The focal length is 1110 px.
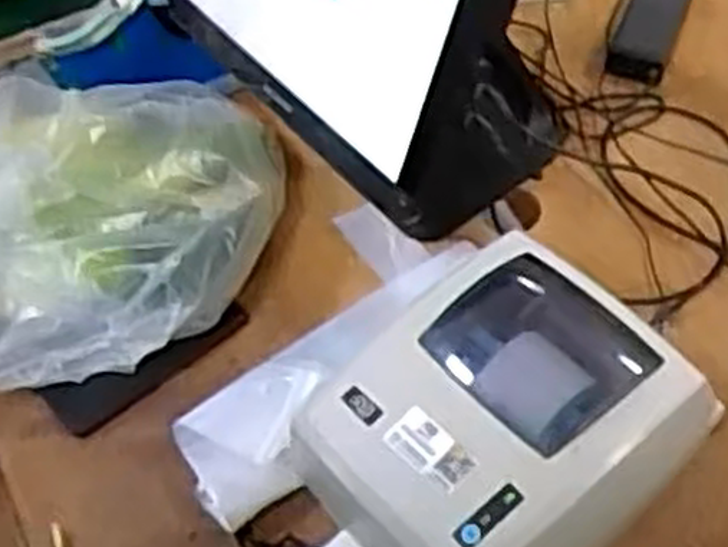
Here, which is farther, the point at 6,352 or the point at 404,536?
the point at 6,352

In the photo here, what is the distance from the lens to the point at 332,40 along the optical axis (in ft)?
3.018

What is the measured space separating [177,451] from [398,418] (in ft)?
0.770

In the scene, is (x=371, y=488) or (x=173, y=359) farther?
(x=173, y=359)

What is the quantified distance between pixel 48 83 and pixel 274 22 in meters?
0.229

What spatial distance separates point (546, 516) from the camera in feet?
2.140

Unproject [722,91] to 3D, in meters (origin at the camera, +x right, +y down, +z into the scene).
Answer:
(0.340, -0.173, 1.013)

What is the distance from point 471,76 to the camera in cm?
76.3

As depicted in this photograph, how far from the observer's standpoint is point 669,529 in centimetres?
82.7

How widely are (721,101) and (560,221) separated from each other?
20.8 centimetres

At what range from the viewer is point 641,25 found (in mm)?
1042

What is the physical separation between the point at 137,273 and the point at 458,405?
0.326 meters

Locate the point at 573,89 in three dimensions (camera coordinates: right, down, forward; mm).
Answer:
(199, -175, 1032)

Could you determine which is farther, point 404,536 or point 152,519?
point 152,519

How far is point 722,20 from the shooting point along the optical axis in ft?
3.466

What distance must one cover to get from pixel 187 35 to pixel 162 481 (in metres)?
0.397

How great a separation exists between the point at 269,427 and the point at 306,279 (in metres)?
0.164

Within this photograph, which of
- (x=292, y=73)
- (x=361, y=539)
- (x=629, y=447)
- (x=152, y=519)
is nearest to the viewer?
(x=629, y=447)

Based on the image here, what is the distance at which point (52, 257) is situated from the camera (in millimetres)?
926

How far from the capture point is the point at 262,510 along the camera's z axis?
2.735 feet

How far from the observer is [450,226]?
96.6cm

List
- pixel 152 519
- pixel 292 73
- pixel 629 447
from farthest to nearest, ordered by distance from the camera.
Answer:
pixel 292 73 > pixel 152 519 > pixel 629 447

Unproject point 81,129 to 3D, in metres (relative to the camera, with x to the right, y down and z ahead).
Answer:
(-0.232, -0.121, 0.969)
